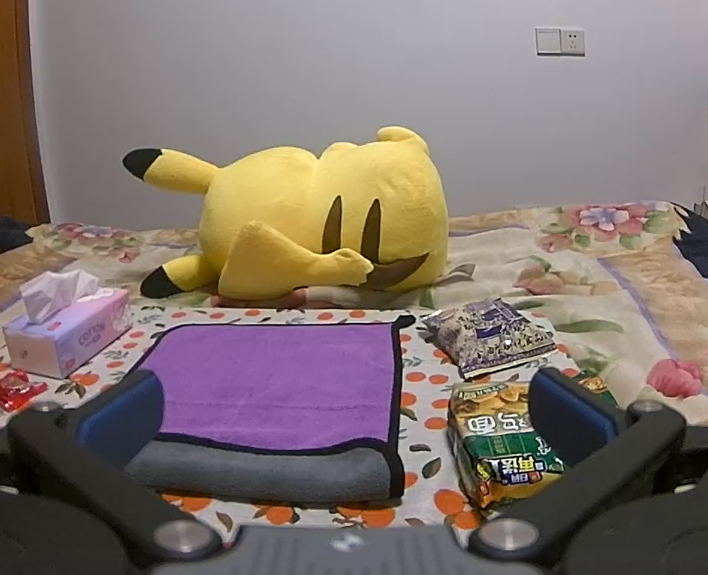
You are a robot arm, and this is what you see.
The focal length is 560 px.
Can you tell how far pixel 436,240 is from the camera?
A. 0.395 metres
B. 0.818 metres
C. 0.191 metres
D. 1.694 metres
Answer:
B. 0.818 metres
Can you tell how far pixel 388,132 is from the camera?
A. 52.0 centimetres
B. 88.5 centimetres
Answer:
B. 88.5 centimetres
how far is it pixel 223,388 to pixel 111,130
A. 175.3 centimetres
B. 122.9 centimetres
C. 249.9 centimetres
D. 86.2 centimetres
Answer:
A. 175.3 centimetres
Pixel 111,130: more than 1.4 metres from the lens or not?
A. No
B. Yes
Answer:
B. Yes
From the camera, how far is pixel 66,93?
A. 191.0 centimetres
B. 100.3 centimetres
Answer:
A. 191.0 centimetres
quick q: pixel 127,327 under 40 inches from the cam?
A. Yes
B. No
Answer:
A. Yes
